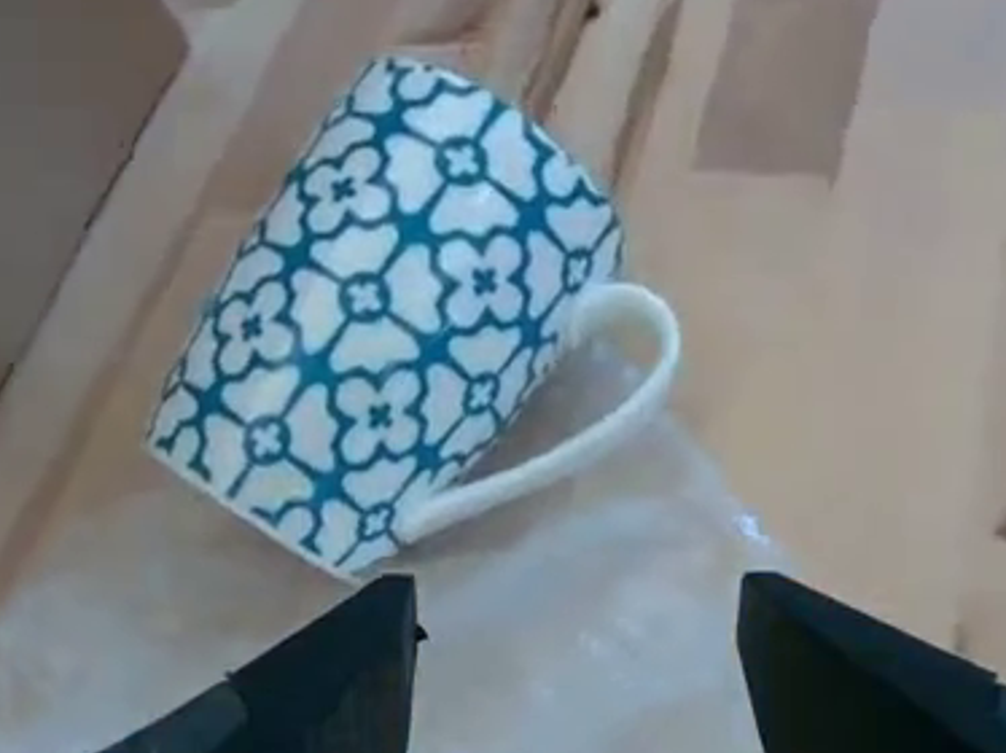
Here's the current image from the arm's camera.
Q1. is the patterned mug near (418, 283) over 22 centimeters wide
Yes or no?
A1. no

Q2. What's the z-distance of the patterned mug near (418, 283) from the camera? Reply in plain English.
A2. The camera sees the patterned mug near (418, 283) at a depth of 18.3 centimeters.

